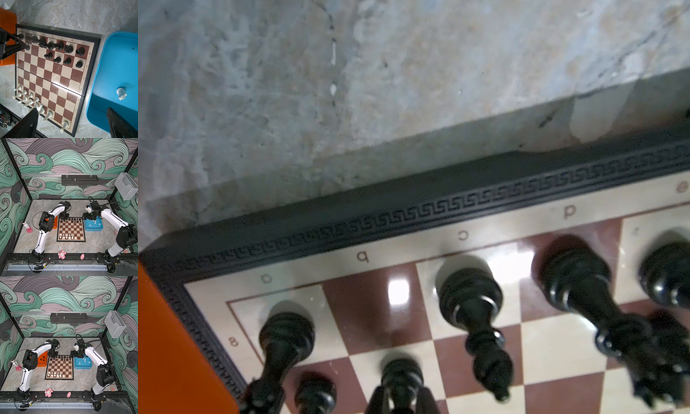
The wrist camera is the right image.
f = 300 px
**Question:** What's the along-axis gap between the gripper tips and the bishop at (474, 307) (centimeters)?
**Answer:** around 0.6 centimeters

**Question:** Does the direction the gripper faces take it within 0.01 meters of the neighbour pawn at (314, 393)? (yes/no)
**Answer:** no

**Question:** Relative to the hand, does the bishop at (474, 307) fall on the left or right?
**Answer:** right

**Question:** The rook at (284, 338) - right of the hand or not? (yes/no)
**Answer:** no

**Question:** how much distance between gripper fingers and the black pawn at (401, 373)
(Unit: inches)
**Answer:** around 0.5 inches

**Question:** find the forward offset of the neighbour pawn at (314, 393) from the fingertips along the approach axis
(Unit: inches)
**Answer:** around 0.5 inches

